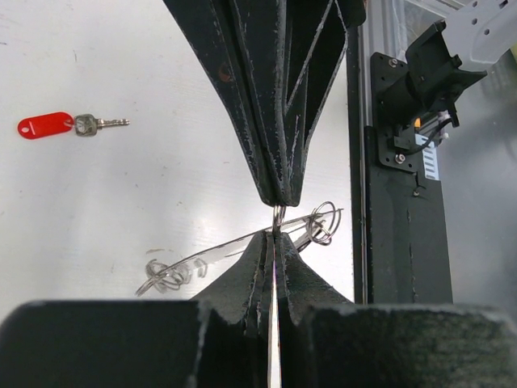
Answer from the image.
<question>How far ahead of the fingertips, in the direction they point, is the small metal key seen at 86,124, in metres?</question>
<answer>Approximately 0.207 metres.</answer>
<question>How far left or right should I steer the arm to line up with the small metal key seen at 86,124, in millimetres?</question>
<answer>Something like 199 millimetres left.</answer>
